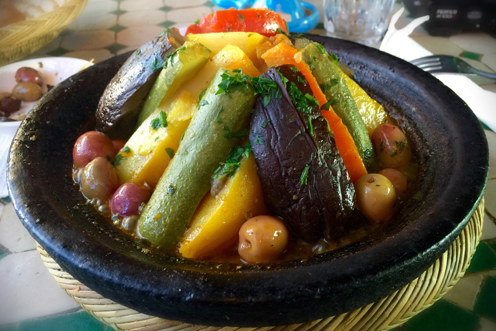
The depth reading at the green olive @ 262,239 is twenty-four centimetres.
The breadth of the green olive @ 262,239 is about two centimetres.
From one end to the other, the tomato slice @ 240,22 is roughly six centimetres.
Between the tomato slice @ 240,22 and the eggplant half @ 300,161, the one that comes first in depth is the eggplant half.
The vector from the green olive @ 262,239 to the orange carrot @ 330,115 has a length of eight centimetres.
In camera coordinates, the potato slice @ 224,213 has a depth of twenty-five centimetres.
